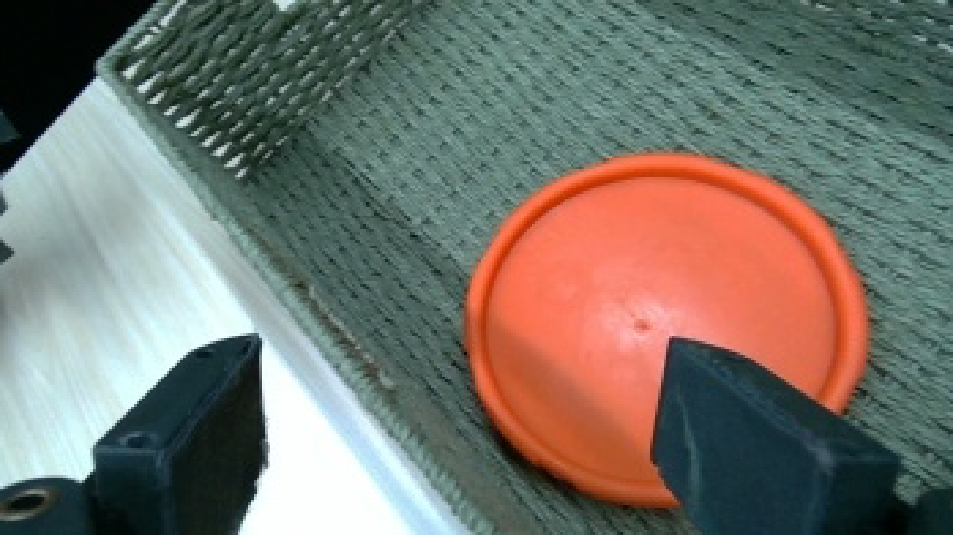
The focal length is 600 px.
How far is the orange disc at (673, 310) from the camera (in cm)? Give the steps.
Real size ≈ 15.1 cm
Edge pixels: (488, 415), (826, 224)
Size in pixels = √((826 − 488)² + (415 − 224)²) = 388 px
Depth = focal length × real size ÷ size in pixels = 600 × 15.1 ÷ 388 = 23.4 cm
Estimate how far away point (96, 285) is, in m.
0.42
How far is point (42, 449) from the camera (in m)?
0.39
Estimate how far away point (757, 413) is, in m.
0.07
